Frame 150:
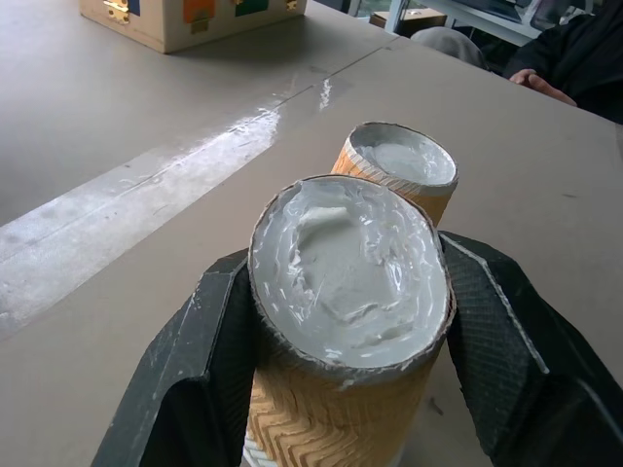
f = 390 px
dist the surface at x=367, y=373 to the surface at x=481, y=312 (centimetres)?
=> 2.5 cm
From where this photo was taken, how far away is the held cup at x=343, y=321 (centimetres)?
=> 8.1 cm
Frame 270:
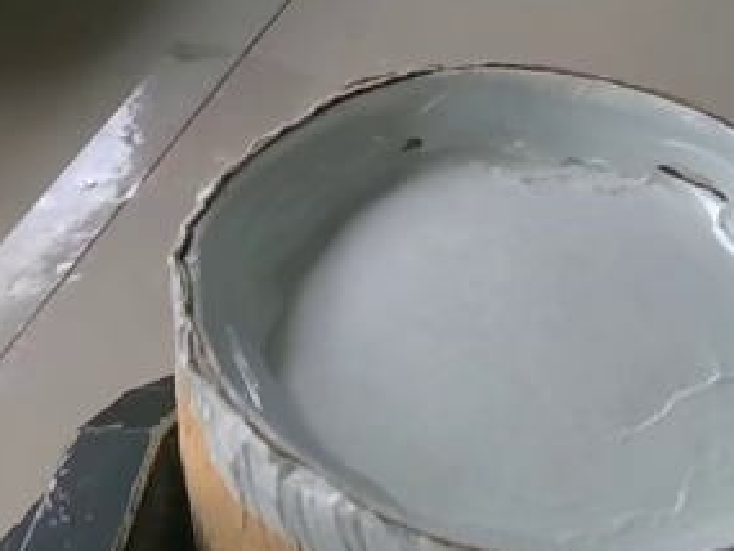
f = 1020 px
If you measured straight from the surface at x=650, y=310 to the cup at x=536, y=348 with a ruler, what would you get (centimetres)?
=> 1.0 cm
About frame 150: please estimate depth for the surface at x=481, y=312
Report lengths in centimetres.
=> 7.4 cm
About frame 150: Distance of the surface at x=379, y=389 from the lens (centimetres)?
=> 7.6 cm
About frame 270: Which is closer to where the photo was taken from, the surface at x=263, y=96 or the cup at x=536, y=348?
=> the cup at x=536, y=348
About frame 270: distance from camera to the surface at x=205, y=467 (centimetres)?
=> 6.6 cm
